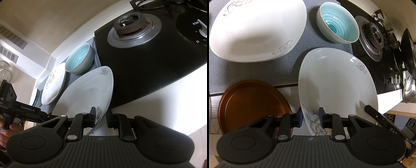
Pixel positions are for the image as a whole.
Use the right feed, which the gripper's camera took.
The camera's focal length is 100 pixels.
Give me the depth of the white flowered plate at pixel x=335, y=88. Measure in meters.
Roughly 0.191 m from the viewpoint.
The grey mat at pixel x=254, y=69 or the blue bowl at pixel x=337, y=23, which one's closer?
Looks like the grey mat.
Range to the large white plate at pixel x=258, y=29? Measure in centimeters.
14.3 cm, roughly.
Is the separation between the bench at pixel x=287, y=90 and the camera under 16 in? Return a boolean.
True
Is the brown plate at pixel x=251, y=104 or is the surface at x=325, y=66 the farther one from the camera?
The surface at x=325, y=66 is deeper.
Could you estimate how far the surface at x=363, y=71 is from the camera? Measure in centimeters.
21.3 cm.
